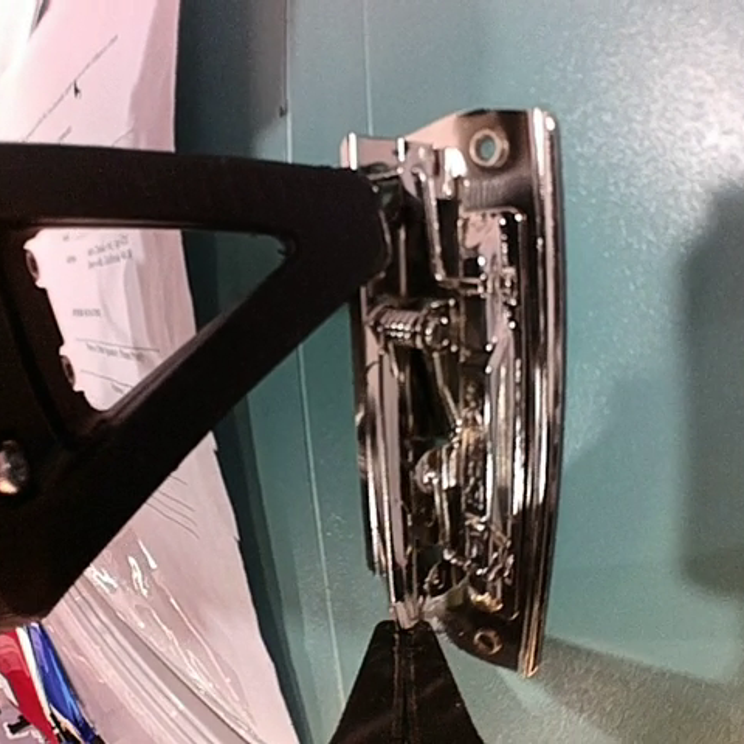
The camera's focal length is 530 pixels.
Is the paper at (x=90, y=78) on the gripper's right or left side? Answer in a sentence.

To reach the paper at (x=90, y=78), the hand has to go left.

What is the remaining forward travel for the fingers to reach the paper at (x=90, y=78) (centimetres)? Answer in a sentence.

Projected onto the approach axis, the distance from the fingertips to the paper at (x=90, y=78) comes to 11.0 centimetres.

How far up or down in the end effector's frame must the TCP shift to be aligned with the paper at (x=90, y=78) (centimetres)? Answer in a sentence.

In the gripper frame, the vertical correction needed to align with the paper at (x=90, y=78) is 11.9 centimetres up.

